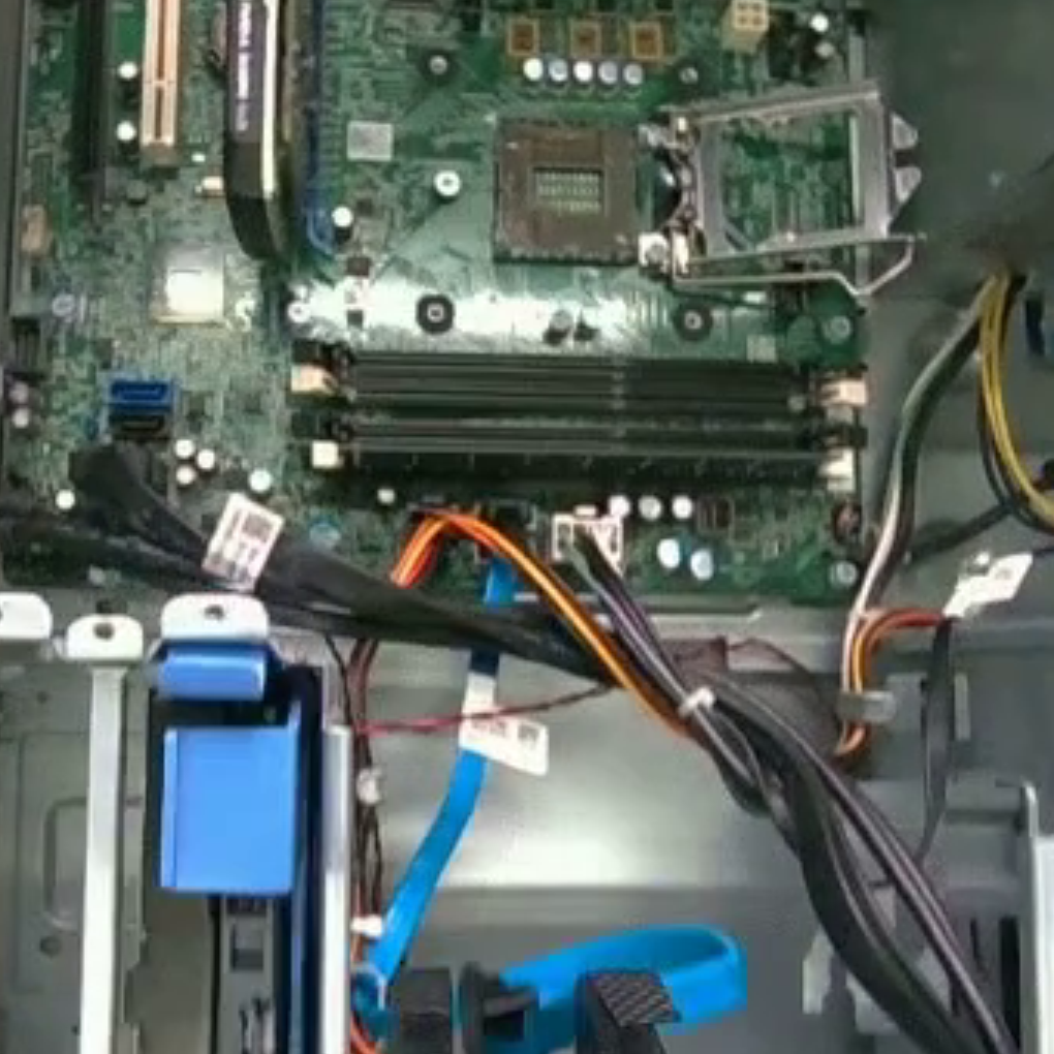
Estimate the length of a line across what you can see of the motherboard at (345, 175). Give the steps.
True span ~ 24.7 cm
Endpoints: (22, 156), (895, 208)
Span in pixels = sqrt((895 - 22)**2 + (208 - 156)**2) = 875 px
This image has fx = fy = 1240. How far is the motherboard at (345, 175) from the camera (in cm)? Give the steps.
Distance from the camera = focal length * true span / span in pixels = 1240 * 24.7 / 875 = 35.0 cm
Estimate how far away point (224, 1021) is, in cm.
20.2
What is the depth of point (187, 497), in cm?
34.2
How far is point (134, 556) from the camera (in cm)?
28.7
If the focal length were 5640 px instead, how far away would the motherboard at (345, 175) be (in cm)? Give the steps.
Distance from the camera = focal length * true span / span in pixels = 5640 * 24.7 / 875 = 159.2 cm
